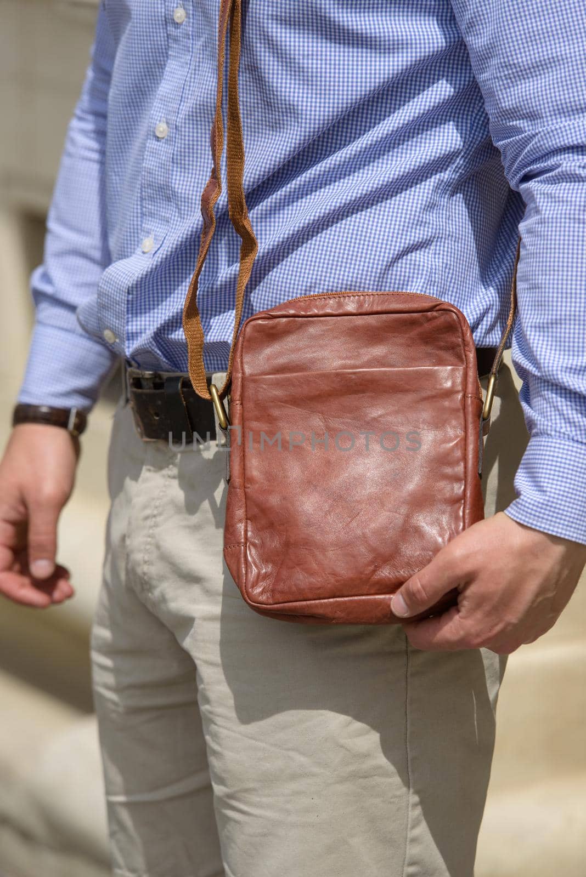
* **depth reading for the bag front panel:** 96 cm.
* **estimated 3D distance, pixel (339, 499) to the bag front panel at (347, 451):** 4 cm.
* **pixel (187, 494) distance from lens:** 105 cm.
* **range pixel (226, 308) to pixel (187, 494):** 15 cm.
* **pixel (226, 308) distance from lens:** 103 cm.
